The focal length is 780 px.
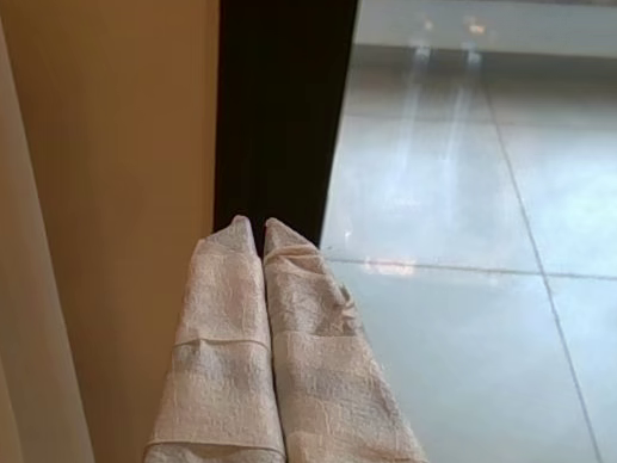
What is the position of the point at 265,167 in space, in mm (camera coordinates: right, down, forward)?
(-38, -54, 701)

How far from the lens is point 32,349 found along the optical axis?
0.594 m

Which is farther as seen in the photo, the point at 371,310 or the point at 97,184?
the point at 371,310

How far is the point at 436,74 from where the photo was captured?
7.663ft

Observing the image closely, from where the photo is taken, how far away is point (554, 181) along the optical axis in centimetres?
204.8

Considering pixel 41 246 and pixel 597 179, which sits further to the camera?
pixel 597 179

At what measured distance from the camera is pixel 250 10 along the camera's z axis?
591mm

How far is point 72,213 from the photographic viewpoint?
1.980 feet

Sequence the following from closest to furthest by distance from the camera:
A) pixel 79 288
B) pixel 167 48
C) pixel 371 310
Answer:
pixel 167 48 → pixel 79 288 → pixel 371 310

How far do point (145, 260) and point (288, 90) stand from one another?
0.182 metres

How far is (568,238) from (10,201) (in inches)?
63.71

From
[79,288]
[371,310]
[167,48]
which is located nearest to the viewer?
[167,48]

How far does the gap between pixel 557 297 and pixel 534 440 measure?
0.380 metres

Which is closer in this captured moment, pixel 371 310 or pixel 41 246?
pixel 41 246

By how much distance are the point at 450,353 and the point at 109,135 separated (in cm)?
119.5

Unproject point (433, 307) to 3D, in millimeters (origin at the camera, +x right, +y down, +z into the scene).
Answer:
(265, 169, 1713)

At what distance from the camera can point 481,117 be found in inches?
87.02

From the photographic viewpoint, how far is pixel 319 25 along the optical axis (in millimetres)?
614

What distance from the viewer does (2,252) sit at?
520 millimetres

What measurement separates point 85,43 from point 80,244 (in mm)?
181

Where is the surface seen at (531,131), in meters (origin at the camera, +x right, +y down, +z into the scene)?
(0.580, -0.251, 2.185)

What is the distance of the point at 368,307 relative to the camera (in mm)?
1687

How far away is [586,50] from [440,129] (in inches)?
19.85
